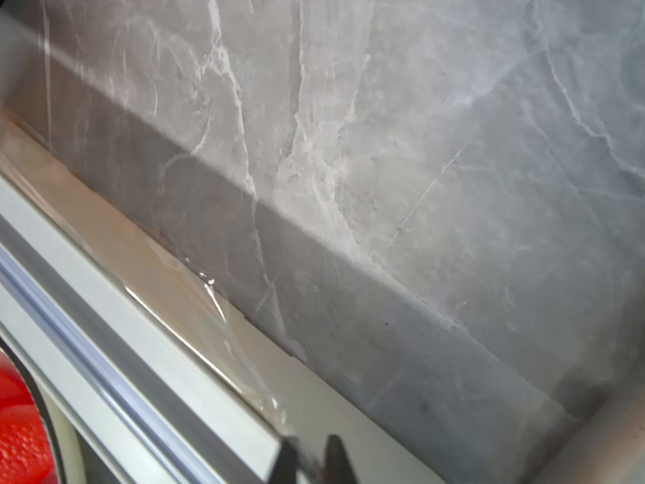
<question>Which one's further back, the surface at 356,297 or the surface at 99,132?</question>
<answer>The more distant is the surface at 99,132.</answer>
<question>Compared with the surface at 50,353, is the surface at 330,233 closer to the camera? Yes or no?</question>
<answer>no</answer>
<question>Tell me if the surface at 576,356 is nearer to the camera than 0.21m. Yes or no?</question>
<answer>yes</answer>
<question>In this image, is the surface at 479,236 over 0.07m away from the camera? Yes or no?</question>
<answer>yes</answer>
